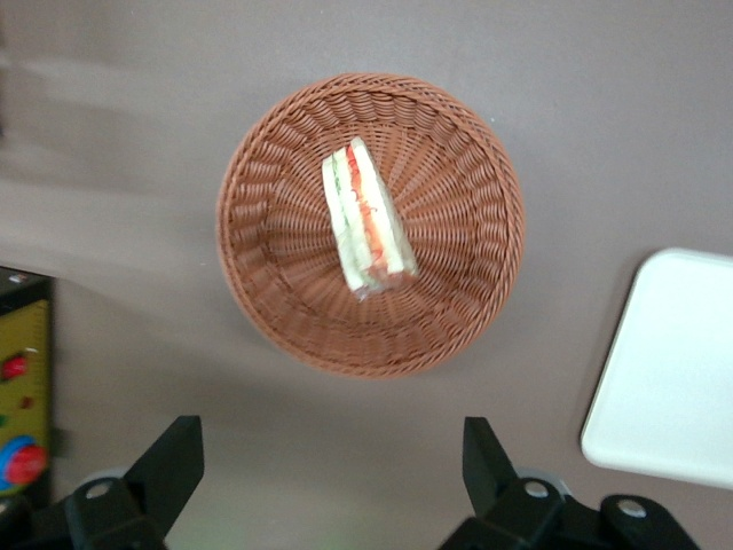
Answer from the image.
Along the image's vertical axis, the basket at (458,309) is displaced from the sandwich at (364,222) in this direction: down.
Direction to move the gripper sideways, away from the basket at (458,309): left.
